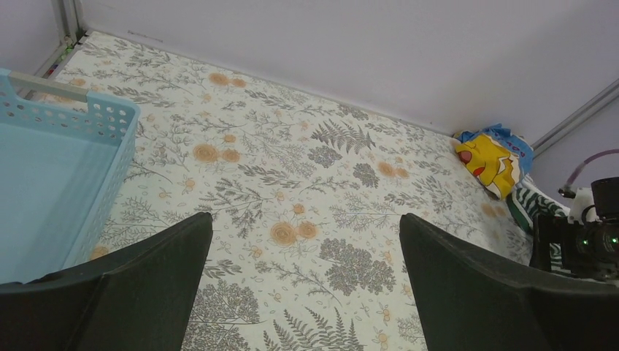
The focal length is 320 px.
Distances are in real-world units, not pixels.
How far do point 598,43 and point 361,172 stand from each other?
0.611 m

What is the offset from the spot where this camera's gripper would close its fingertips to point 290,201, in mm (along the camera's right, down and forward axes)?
(-31, 18, 362)

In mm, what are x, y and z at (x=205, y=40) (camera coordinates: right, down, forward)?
(-214, -279, 633)

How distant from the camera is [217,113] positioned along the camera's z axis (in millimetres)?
570

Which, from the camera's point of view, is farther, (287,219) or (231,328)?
(287,219)

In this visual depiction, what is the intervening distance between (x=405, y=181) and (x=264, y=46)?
0.406 meters

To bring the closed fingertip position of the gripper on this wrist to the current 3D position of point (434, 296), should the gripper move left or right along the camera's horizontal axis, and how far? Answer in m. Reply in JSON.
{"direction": "right", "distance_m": 0.046}

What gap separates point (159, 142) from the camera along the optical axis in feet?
1.592

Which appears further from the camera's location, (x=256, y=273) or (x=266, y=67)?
(x=266, y=67)

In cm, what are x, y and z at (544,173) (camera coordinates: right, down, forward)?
(68.3, -1.4, 90.8)

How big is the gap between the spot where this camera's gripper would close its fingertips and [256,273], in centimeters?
29.6

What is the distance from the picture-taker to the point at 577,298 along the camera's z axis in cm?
5.1

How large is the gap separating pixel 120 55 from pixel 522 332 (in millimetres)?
691

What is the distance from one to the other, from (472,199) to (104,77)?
0.766 meters

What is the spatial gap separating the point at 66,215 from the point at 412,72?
2.269 ft

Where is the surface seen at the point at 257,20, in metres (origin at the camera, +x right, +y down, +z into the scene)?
(-0.104, -0.307, 0.607)

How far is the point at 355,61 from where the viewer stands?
27.02 inches

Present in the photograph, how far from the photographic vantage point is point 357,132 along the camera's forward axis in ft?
2.281

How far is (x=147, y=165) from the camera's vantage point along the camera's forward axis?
0.454m

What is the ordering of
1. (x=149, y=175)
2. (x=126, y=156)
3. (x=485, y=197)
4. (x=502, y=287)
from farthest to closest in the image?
(x=485, y=197)
(x=149, y=175)
(x=126, y=156)
(x=502, y=287)

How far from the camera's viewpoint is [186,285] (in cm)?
12.0

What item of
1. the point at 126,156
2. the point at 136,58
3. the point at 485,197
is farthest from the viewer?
the point at 485,197

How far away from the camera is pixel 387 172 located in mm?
651

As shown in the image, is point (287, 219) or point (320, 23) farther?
point (320, 23)

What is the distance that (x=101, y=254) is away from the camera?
0.361 m

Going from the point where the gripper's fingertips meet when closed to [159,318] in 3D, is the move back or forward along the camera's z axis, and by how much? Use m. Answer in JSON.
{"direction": "back", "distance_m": 0.051}

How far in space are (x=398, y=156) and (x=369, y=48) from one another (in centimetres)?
24.1
